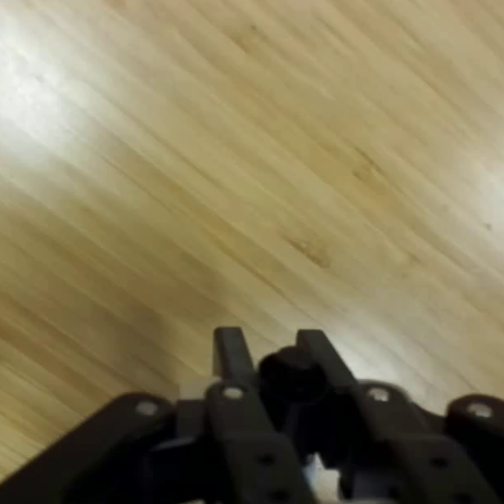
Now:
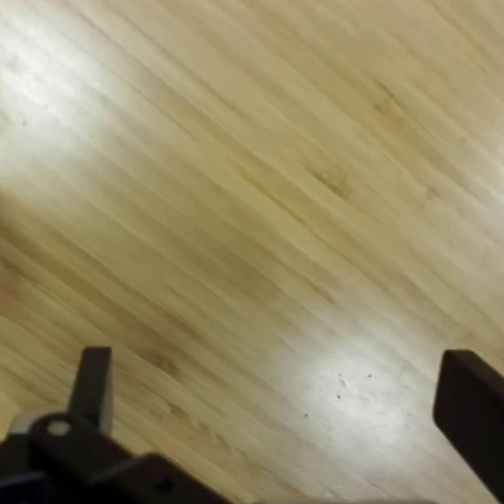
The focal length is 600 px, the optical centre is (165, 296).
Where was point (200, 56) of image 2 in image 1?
[171, 123]
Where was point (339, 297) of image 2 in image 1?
hidden
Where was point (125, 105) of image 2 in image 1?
[93, 176]
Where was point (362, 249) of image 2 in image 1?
[341, 319]
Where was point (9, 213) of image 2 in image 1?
out of view
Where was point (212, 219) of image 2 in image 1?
[185, 291]
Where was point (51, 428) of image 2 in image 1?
on the gripper
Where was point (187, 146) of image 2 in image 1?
[159, 216]
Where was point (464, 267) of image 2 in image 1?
[447, 335]
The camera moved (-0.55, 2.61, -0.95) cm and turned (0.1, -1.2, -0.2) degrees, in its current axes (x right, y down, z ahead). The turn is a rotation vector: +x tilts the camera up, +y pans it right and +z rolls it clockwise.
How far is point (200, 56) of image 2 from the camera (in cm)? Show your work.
In image 1: (171, 123)
Lens distortion: small
With the camera's turn undone = (171, 123) rotated by (-0.1, 1.2, 0.2) degrees = (184, 124)
Parallax in y = 124 - 56 = 68 px
Pixels from centre = 124 - 296 = -172 px
Depth = (focal length × move down - pixels from centre × move ahead) / parallax = (600 × 2.61 - (-172) × (-0.95)) / 68 = (1566 - 163.4) / 68 = 1402.6 / 68 = 20.6 cm
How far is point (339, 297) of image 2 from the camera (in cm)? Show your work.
In image 1: hidden, so can't triangulate
Estimated depth ≈ 22.3 cm
